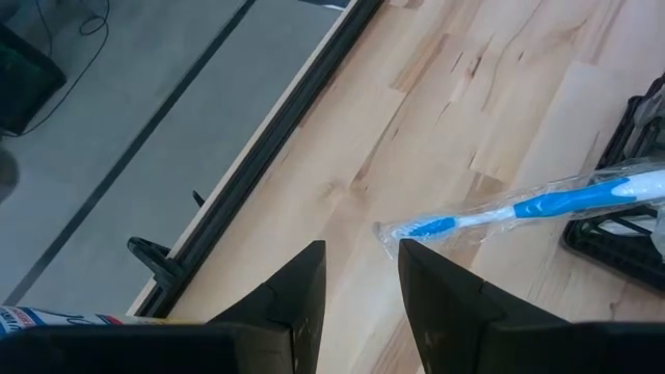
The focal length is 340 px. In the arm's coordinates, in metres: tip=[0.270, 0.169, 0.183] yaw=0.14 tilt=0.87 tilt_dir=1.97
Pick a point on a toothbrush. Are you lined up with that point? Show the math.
Toothbrush: pixel (640, 187)
Where the gripper would land if lowered straight down: (417, 318)
Gap right in the picture ~ 0.126 m
Gap up in the picture ~ 0.046 m
Picture right, in the arm's axes = (cos(yaw), sin(yaw)) = (cos(0.14), sin(0.14)) = (0.990, 0.140)
Picture up, in the arm's axes = (-sin(yaw), cos(yaw)) = (-0.140, 0.990)
Move = gap right * picture right + gap up * picture up = 0.126 * (0.990, 0.140) + 0.046 * (-0.140, 0.990) = (0.118, 0.063) m
New position = tip + move = (0.270, 0.169) + (0.118, 0.063) = (0.388, 0.232) m
Length of the move = sqrt(0.118**2 + 0.063**2) = 0.134 m
Lined up (within 0.02 m)? 0.134 >= 0.02, so no
